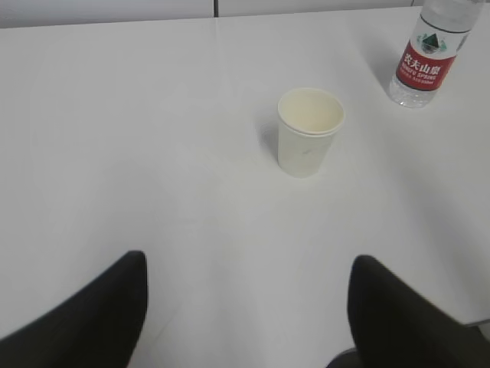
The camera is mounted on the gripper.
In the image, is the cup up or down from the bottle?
Down
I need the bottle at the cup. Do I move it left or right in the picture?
Left
